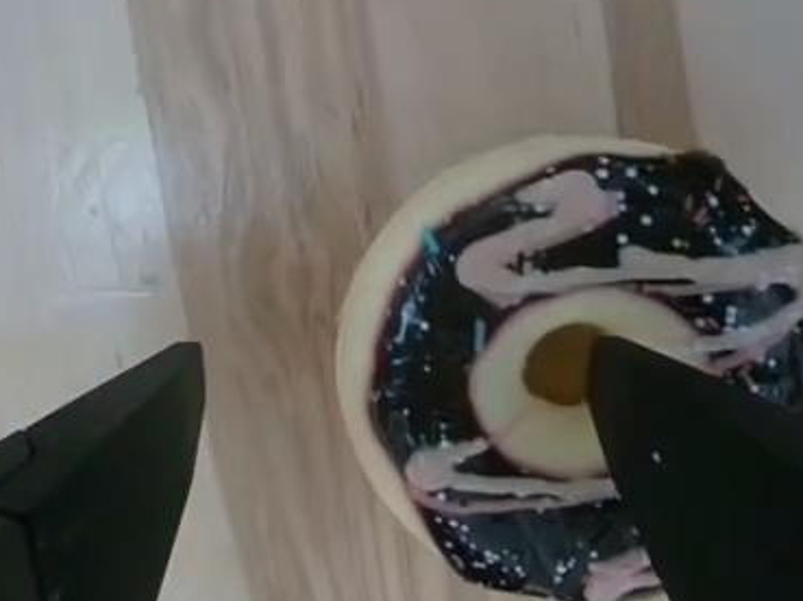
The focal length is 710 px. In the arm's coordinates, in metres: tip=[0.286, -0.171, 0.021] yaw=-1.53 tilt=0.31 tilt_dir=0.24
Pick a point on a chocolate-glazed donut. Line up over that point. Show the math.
Chocolate-glazed donut: pixel (514, 281)
Where the gripper would land: (406, 362)
Gap right in the image ≈ 0.017 m
Gap up in the image ≈ 0.013 m
Image right, in the arm's axes = (cos(yaw), sin(yaw)) = (cos(-1.53), sin(-1.53)) = (0.041, -0.999)
Image up, in the arm's axes = (-sin(yaw), cos(yaw)) = (0.999, 0.041)
Move = gap right × image right + gap up × image up = 0.017 × (0.041, -0.999) + 0.013 × (0.999, 0.041) = (0.014, -0.016) m
Goal = tip + move = (0.286, -0.171) + (0.014, -0.016) = (0.300, -0.187) m
Distance to move = √(0.014² + (-0.016)²) = 0.021 m
Lined up to begin with (within 0.02 m)? 0.021 ≥ 0.02, so no
